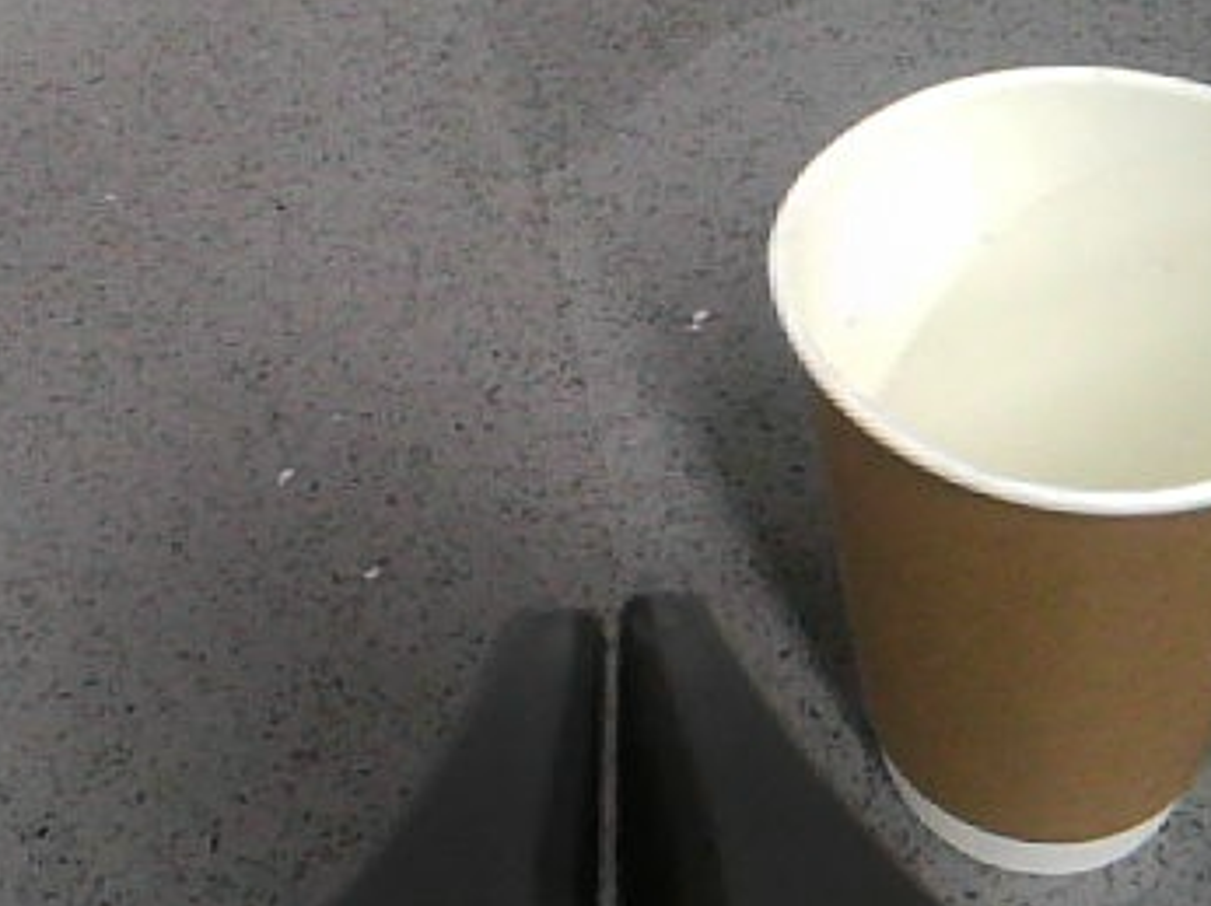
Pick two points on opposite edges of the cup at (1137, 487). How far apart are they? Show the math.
True span ≈ 12.2 cm
Edges: (1044, 71), (1200, 764)
Span in pixels = sqrt((1200 - 1044)^2 + (764 - 71)^2) = 710 px
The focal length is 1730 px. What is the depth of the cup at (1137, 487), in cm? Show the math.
Depth = focal length * true span / span in pixels = 1730 * 12.2 / 710 = 29.7 cm
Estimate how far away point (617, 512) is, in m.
0.384
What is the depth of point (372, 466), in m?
0.400
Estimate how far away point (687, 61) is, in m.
0.495
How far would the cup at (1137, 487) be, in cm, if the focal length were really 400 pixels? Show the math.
Depth = focal length * true span / span in pixels = 400 * 12.2 / 710 = 6.9 cm
